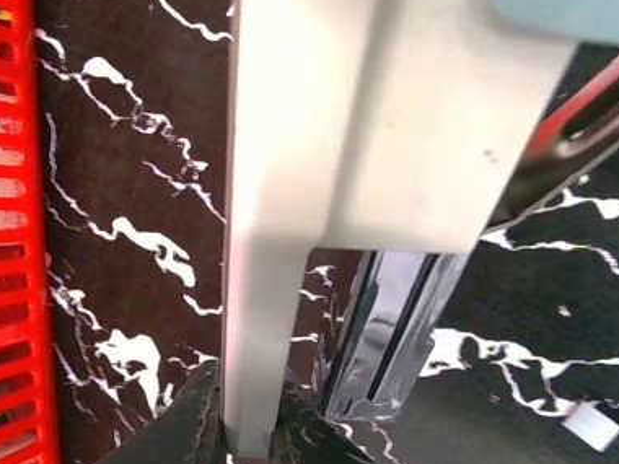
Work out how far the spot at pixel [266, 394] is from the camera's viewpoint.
roughly 10.2 centimeters
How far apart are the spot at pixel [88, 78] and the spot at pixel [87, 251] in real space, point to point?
roughly 8.0 centimeters
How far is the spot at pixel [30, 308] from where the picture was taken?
roughly 28.8 centimeters
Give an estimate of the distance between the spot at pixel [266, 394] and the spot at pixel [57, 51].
roughly 25.5 centimeters
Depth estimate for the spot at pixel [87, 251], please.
roughly 29.6 centimeters
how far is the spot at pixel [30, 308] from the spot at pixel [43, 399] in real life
roughly 4.5 centimeters
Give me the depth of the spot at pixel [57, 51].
roughly 30.1 centimeters
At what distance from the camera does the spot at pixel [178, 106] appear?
roughly 26.7 centimeters
